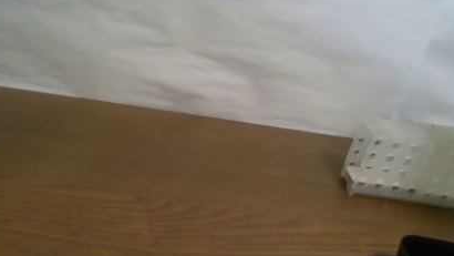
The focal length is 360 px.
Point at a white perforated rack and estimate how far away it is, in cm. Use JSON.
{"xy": [422, 163], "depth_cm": 44.9}
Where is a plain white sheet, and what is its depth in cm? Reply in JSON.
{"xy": [308, 44], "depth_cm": 56.6}
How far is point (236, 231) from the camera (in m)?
0.384
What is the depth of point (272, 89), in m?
0.607
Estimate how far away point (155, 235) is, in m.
0.364
